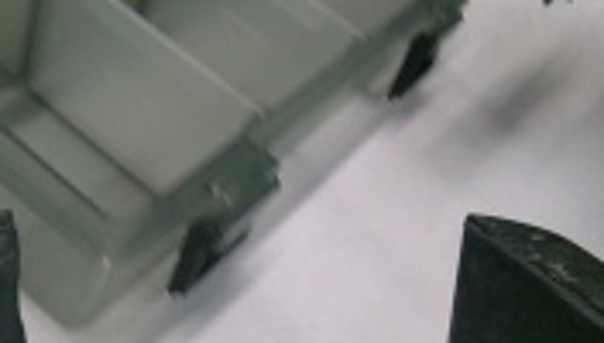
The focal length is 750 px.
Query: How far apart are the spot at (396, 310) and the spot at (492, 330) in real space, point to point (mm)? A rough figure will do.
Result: 116 millimeters.
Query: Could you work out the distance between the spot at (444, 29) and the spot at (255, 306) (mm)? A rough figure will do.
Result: 112 millimeters.
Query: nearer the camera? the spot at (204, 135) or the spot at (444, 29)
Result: The spot at (204, 135).
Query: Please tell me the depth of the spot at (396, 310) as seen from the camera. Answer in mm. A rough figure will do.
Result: 200 millimeters.
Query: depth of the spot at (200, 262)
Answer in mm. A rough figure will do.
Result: 159 millimeters.
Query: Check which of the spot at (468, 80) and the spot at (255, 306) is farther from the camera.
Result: The spot at (468, 80).
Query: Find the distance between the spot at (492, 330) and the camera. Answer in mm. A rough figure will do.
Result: 85 millimeters.
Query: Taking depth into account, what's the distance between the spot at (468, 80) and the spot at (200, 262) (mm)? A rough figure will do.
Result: 162 millimeters.
